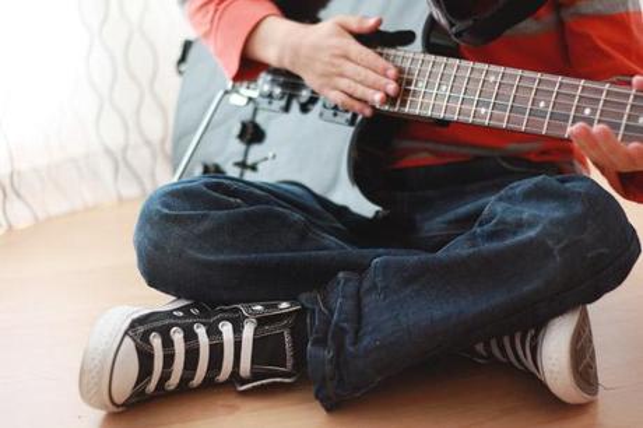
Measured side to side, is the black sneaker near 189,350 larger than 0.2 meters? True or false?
false
